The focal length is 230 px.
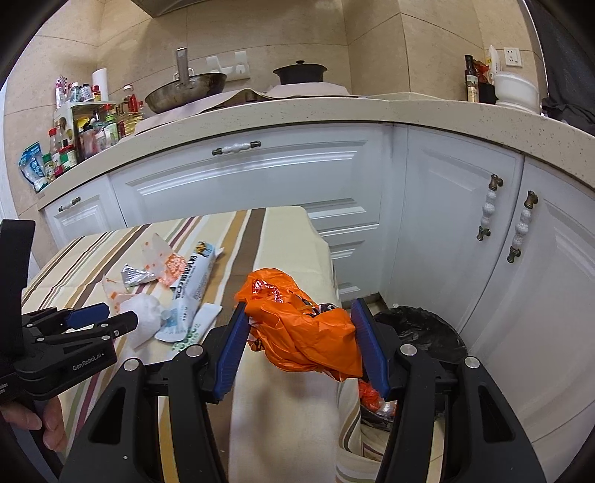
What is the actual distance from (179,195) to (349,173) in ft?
1.50

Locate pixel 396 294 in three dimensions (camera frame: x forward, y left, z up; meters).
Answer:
(0.709, -0.323, -0.149)

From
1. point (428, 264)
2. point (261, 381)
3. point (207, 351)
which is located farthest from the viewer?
point (428, 264)

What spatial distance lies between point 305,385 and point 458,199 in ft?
1.40

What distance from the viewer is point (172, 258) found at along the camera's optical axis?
27.3 cm

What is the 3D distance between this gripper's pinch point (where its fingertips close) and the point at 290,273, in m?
0.13

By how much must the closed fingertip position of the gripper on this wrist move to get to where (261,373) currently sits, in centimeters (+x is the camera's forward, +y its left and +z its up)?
(2.8, 3.1, -6.0)

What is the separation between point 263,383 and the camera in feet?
0.49

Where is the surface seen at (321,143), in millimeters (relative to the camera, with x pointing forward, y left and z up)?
(526, -51, 264)

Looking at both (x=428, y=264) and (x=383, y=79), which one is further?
(x=383, y=79)

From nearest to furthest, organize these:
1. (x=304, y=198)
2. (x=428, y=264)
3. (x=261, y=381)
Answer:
(x=261, y=381), (x=428, y=264), (x=304, y=198)

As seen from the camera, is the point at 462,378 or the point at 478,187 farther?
the point at 478,187

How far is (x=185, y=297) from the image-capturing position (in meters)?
0.20

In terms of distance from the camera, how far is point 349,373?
3.99 inches

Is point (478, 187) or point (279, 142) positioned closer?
point (478, 187)

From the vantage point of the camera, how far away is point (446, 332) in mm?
405

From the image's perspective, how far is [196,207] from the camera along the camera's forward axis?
552 millimetres

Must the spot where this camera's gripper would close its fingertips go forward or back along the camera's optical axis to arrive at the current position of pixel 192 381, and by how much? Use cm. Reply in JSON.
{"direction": "back", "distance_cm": 7.1}

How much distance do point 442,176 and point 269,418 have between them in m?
0.50

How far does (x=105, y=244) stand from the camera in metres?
0.39

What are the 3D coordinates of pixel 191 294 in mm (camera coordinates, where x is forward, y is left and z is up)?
(216, 114, -47)

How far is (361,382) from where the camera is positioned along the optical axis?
0.39m

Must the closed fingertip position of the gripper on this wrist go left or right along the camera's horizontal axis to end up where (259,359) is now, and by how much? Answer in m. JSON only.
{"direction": "left", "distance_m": 0.034}

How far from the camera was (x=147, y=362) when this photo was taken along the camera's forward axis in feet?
0.52

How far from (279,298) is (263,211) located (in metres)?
0.33

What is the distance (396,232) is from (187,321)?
632 mm

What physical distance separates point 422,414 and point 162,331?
8.78 inches
